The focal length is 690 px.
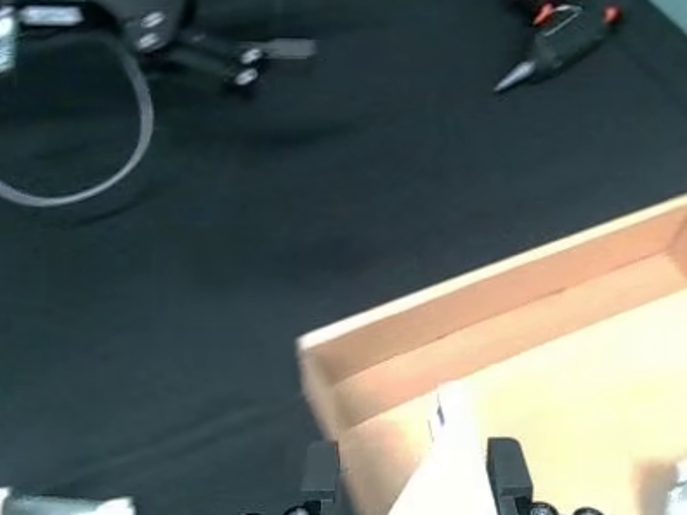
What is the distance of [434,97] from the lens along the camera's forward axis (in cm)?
41.1

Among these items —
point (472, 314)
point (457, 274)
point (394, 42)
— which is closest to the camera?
point (472, 314)

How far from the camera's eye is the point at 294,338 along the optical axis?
31.6cm

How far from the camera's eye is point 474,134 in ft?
1.29

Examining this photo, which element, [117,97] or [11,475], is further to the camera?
[117,97]

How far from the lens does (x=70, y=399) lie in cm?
29.6

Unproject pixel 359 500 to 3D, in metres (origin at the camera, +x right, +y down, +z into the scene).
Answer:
(0.007, 0.095, 0.272)

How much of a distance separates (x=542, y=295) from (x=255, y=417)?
0.14m

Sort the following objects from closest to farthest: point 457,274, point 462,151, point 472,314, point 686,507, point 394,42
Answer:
point 686,507 → point 472,314 → point 457,274 → point 462,151 → point 394,42

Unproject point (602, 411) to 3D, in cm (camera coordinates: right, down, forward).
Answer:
(11.3, 6.7, 29.8)

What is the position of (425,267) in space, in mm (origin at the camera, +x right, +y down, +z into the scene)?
(41, 5, 341)

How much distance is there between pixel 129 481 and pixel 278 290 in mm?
106

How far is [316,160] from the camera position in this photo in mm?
378

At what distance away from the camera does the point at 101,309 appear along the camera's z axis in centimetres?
32.1

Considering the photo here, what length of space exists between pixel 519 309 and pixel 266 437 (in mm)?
132

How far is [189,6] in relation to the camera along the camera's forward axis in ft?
0.94

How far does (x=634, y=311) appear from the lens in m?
0.33

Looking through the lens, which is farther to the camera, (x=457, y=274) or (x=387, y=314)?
(x=457, y=274)

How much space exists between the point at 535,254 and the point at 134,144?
8.83 inches

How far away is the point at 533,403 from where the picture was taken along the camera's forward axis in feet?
0.98

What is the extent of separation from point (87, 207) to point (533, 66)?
0.886 ft

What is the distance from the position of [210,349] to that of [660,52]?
349 millimetres

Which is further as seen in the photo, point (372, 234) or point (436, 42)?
point (436, 42)
